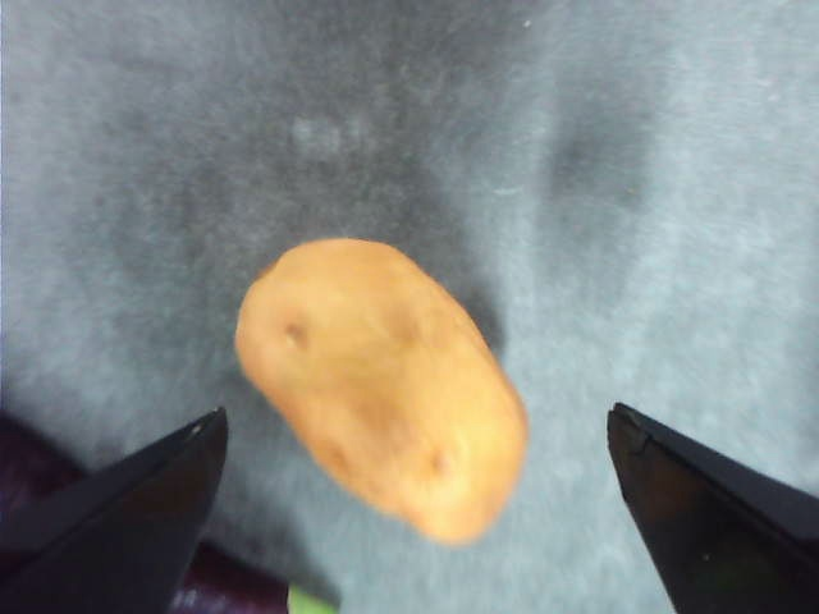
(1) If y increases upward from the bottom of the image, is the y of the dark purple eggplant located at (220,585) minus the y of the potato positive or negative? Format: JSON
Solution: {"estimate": "negative"}
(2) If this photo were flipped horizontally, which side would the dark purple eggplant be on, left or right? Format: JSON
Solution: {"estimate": "right"}
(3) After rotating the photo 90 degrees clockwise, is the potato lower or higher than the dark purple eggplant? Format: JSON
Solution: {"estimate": "lower"}
